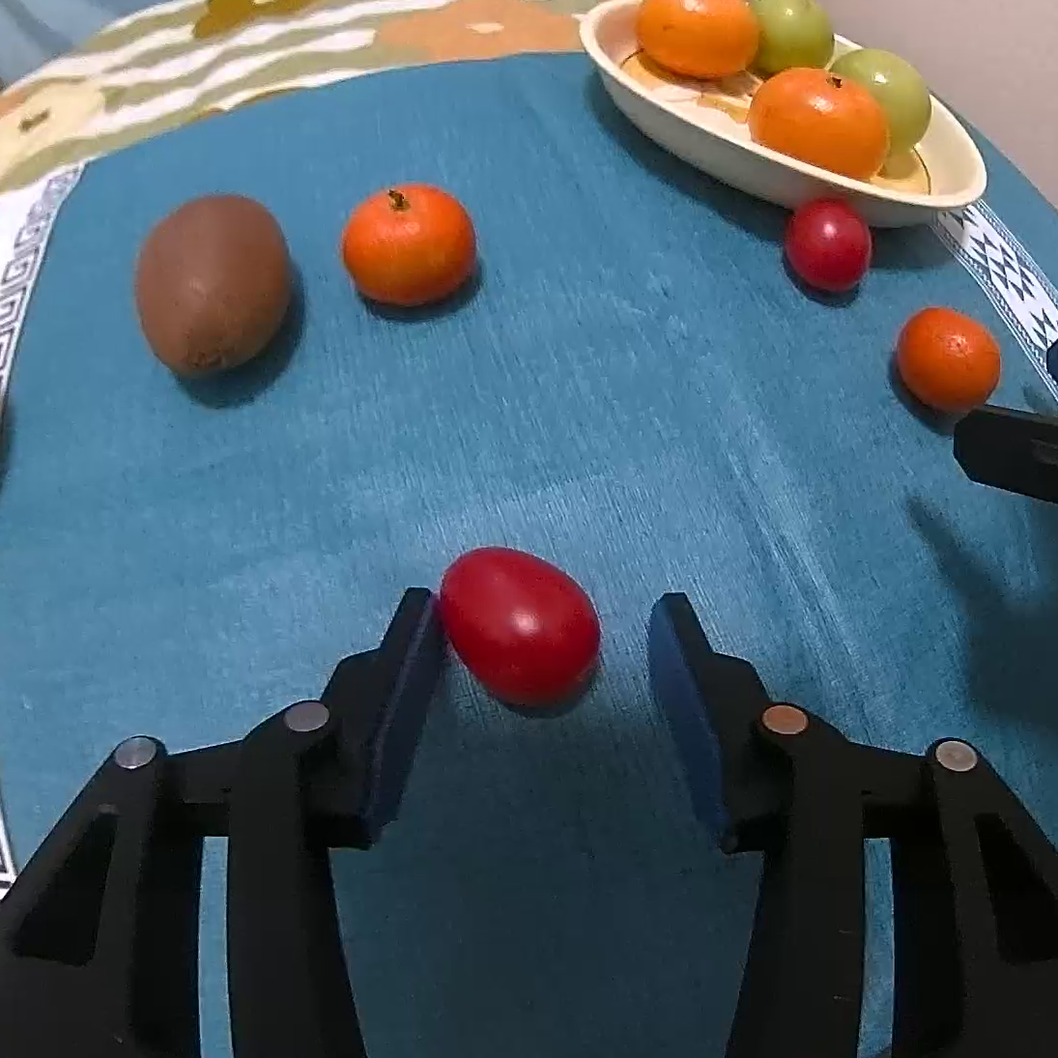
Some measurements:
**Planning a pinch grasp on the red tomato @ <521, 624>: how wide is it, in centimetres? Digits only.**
3.6

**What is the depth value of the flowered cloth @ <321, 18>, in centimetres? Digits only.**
65.9

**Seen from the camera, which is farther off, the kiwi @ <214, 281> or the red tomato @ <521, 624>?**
kiwi

